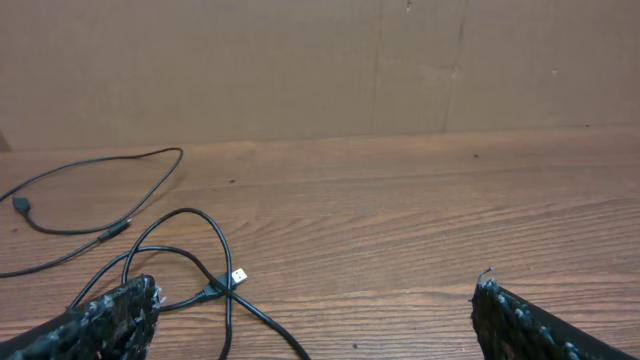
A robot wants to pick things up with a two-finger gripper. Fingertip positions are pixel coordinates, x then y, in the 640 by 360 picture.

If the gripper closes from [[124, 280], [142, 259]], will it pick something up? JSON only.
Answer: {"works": false, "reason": "finger_hits_object"}

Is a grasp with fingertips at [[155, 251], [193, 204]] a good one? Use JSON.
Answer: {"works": false, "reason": "finger_hits_object"}

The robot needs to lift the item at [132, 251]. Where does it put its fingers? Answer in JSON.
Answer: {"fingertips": [[124, 288], [167, 227]]}

